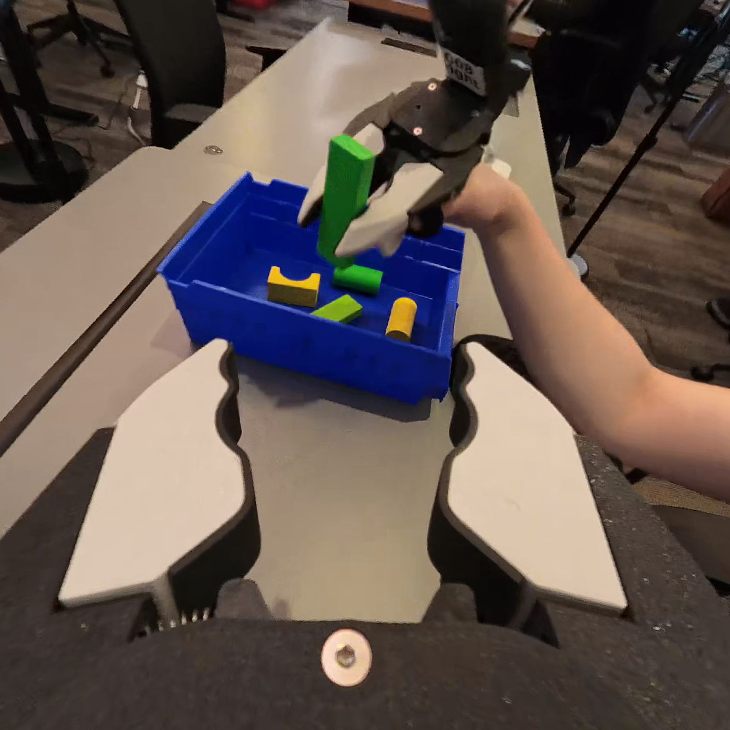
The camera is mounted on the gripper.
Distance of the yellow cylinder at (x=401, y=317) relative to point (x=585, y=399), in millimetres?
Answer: ~211 mm
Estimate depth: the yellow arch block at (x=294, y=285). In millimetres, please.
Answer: ~494 mm
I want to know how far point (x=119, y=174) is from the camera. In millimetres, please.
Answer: ~623 mm
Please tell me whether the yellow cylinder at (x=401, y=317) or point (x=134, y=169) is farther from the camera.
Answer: point (x=134, y=169)
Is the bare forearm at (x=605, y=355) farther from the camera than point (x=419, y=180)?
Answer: yes
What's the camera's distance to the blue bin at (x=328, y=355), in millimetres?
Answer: ~414 mm
